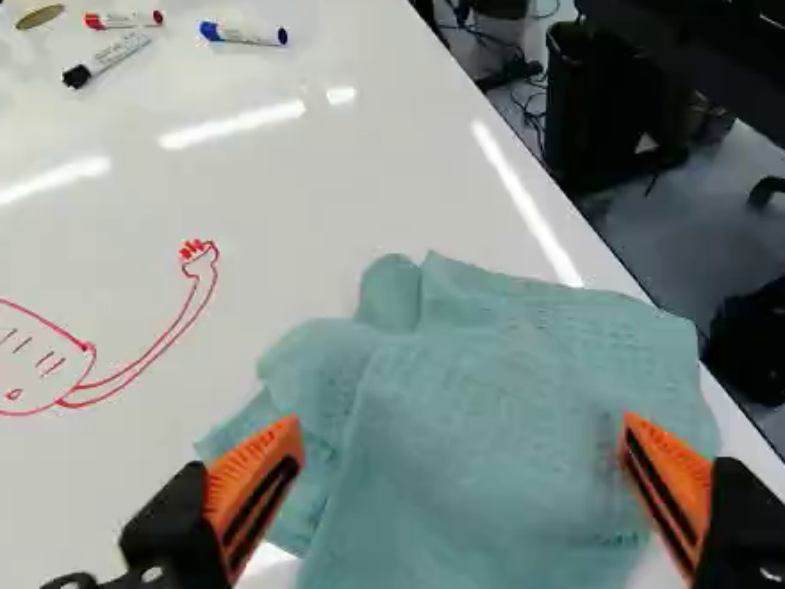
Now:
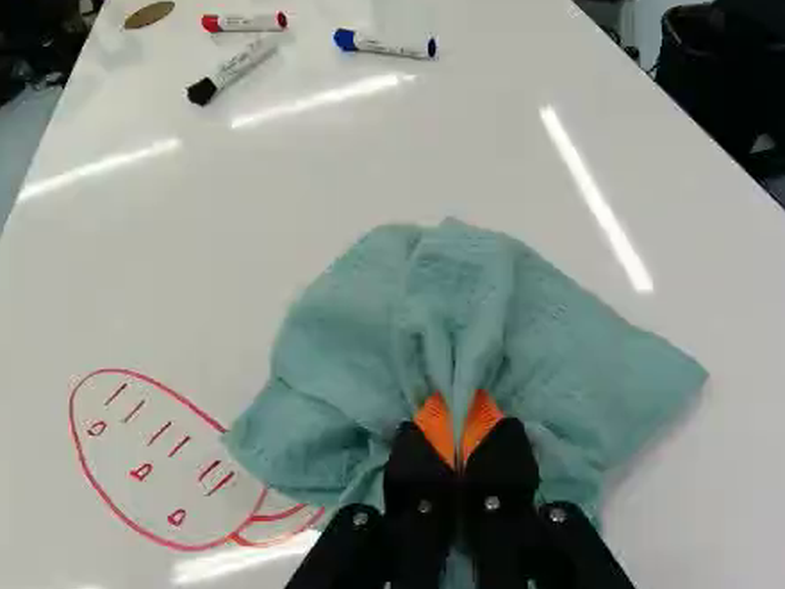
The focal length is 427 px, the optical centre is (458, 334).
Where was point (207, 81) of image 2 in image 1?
[82, 67]
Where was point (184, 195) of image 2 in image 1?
[50, 161]
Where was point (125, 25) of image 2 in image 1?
[17, 26]
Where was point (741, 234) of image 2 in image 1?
[494, 168]
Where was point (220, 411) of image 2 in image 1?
[58, 317]
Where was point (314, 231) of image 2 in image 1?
[161, 181]
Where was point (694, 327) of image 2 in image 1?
[444, 231]
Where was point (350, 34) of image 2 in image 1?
[214, 26]
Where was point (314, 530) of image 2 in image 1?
[125, 391]
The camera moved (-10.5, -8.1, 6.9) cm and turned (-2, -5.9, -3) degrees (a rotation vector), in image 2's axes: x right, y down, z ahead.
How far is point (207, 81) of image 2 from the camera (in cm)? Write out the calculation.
Same point in image 1: (82, 67)
Lens distortion: too large to triangulate
Depth ≈ 43.1 cm
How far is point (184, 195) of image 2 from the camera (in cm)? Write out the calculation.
Same point in image 1: (50, 161)
Lens distortion: too large to triangulate
Depth ≈ 36.0 cm
